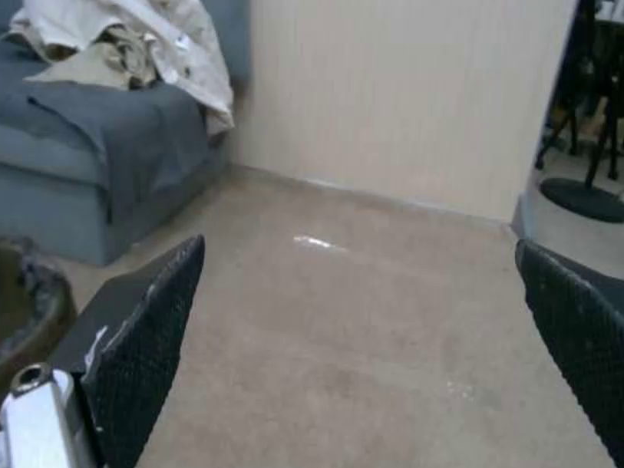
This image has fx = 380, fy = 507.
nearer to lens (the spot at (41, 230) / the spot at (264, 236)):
The spot at (41, 230)
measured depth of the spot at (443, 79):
135.4 cm
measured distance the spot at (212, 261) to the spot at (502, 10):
112.2 cm
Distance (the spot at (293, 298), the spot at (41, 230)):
61.9 cm
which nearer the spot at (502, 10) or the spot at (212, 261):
The spot at (212, 261)
